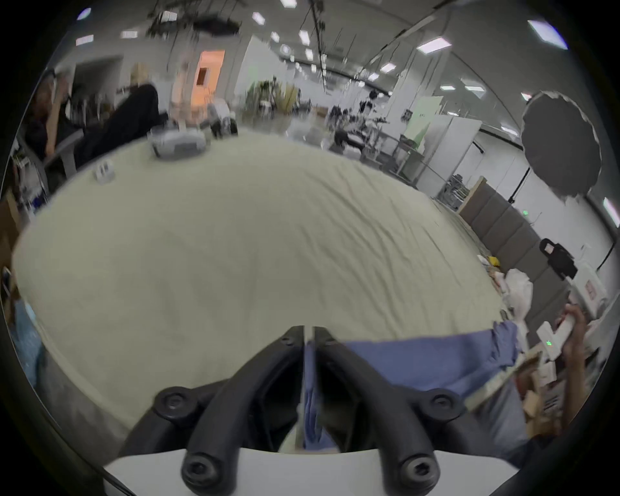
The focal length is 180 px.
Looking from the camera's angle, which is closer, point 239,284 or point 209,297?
point 209,297

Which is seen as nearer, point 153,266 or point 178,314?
point 178,314

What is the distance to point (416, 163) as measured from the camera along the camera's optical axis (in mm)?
3281

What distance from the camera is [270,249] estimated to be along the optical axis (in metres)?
0.283

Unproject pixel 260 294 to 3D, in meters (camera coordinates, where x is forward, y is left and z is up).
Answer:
(0.223, 0.063, -0.059)

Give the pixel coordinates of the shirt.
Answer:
(420, 362)

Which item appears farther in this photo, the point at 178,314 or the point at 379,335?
the point at 379,335

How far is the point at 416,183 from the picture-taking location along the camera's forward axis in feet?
10.412

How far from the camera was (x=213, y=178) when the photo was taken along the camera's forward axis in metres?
0.382

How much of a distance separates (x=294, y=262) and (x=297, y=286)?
0.140 feet

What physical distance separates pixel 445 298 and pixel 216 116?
1.064 meters

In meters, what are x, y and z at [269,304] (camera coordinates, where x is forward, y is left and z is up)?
(0.218, 0.051, -0.070)

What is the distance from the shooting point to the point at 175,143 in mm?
378

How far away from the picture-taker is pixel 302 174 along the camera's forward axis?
1.806 ft

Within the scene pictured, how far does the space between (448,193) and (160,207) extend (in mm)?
5463

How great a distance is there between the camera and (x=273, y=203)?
378mm

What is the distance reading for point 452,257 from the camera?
0.528m

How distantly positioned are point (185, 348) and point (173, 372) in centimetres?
3.1
